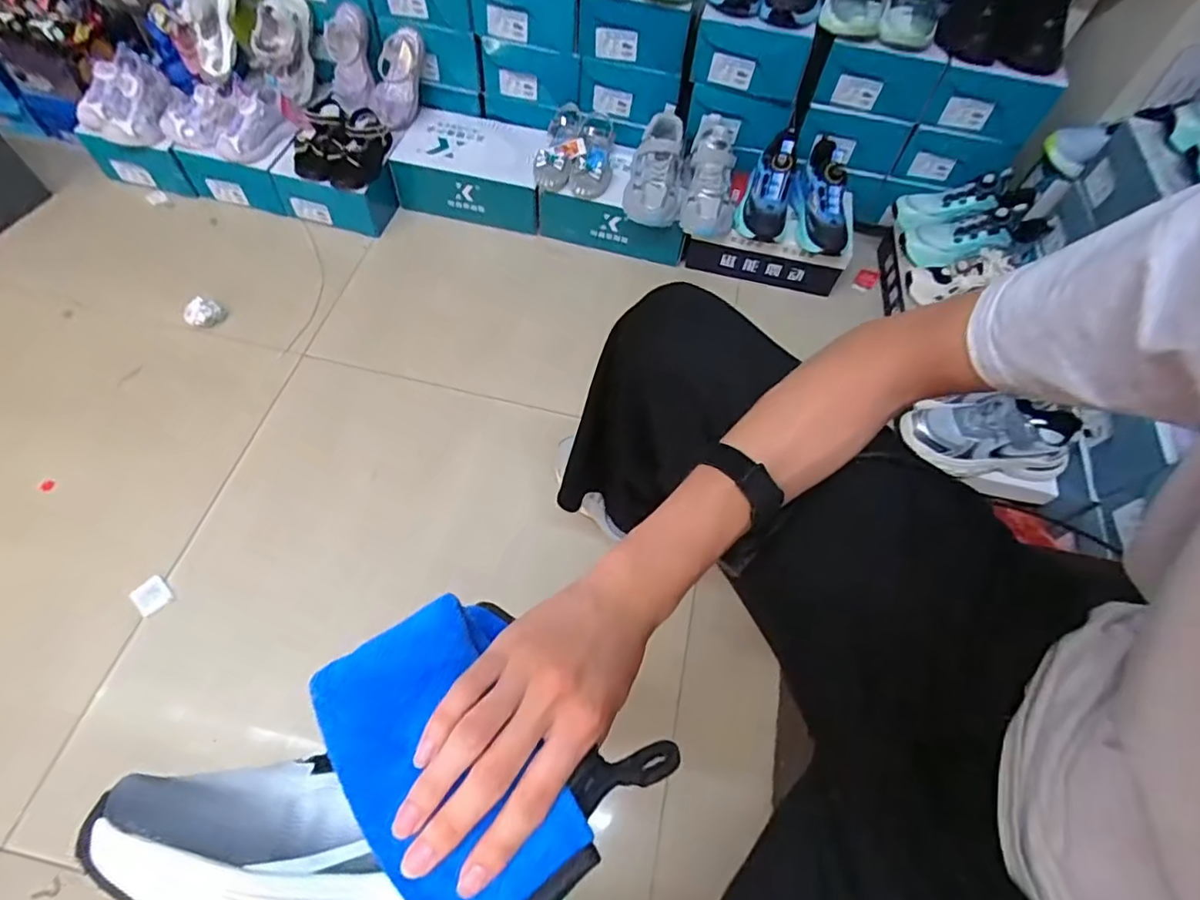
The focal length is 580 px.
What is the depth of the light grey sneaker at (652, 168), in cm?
115.8
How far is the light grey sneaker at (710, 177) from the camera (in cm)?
115.6
